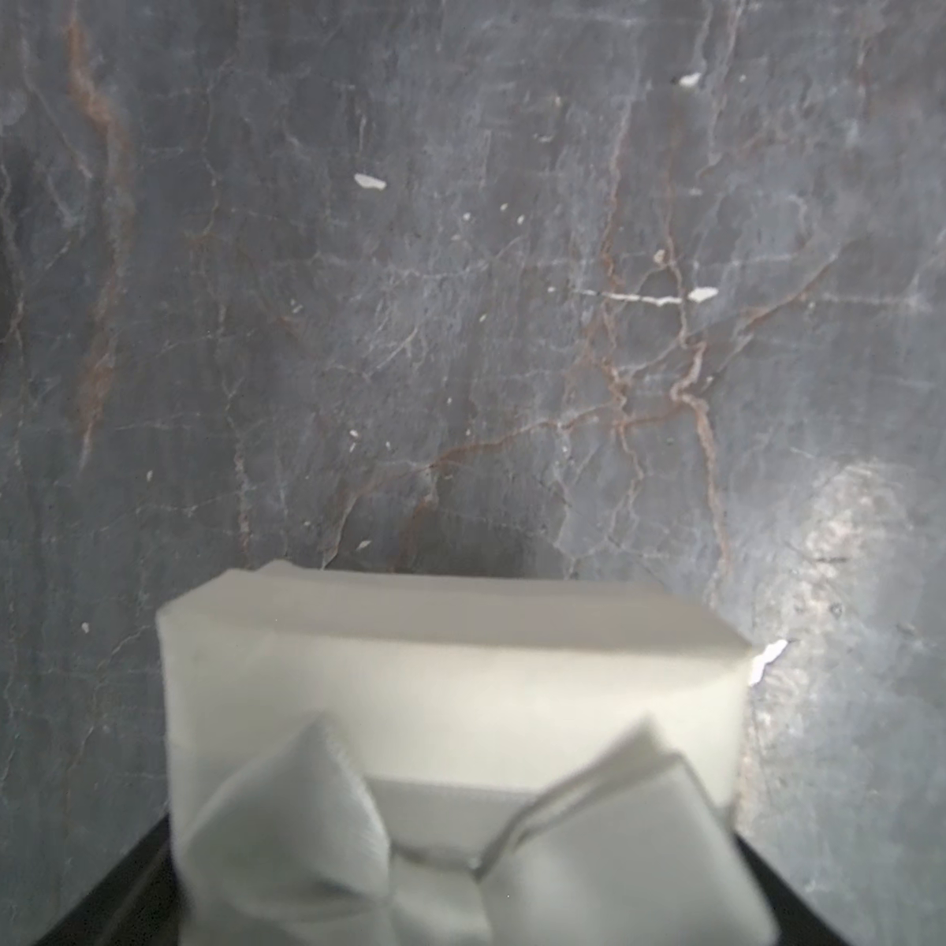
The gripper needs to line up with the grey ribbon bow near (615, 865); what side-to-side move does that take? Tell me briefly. Looks like 0.7 in right.
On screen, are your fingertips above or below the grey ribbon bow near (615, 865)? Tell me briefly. In the photo, the fingertips are above the grey ribbon bow near (615, 865).
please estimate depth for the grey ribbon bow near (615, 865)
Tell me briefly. Approximately 2.3 in.
